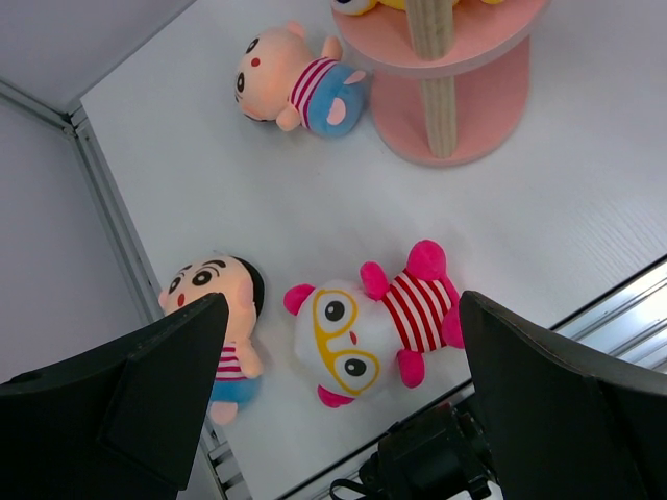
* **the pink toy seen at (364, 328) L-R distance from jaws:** Right: 2 cm.
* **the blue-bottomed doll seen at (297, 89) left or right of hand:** Left.
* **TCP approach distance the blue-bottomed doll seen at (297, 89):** 37 cm.
